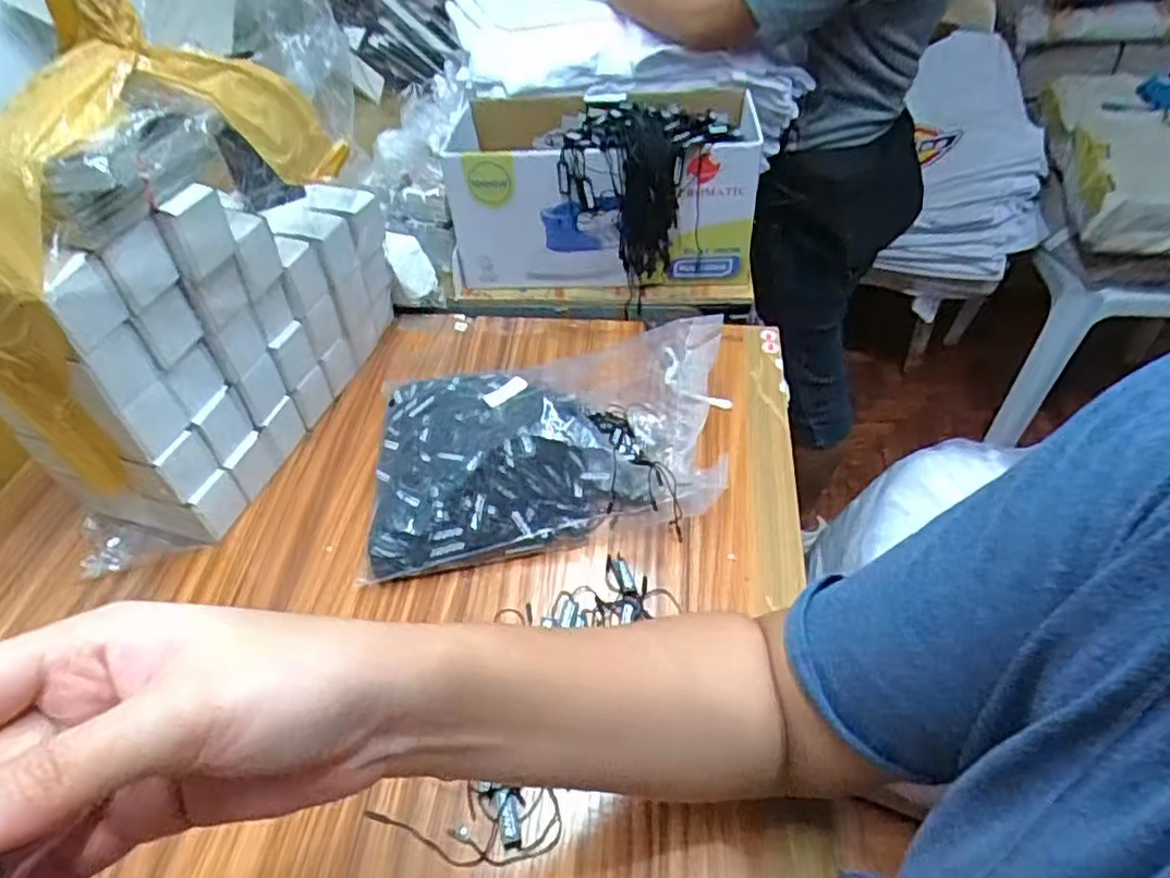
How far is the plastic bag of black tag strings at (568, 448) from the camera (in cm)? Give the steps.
Edges: (375, 486), (710, 411)
Actual size: about 25.1 cm
Size in the image = sqrt((710 - 375)^2 + (486 - 411)^2) = 343 px
Focal length: about 710 px
Distance from the camera = focal length * actual size / size in the image = 710 * 25.1 / 343 = 52.0 cm
